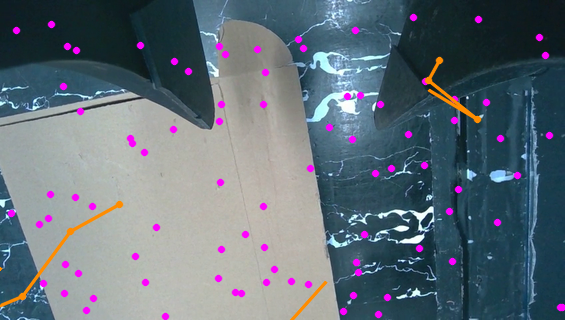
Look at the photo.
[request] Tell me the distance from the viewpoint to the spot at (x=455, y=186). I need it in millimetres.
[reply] 300 mm
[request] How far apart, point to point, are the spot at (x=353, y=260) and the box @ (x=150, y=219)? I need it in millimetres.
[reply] 207 mm
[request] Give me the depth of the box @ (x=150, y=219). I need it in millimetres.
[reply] 231 mm
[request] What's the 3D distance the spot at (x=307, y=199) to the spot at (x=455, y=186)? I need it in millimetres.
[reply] 176 mm
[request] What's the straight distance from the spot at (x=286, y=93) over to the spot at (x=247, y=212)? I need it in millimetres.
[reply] 98 mm
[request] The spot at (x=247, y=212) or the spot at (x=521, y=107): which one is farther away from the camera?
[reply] the spot at (x=521, y=107)
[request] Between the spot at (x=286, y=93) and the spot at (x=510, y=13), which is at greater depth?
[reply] the spot at (x=286, y=93)
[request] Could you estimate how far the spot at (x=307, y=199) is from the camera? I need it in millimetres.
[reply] 228 mm
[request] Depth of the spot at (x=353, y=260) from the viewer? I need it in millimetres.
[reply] 308 mm
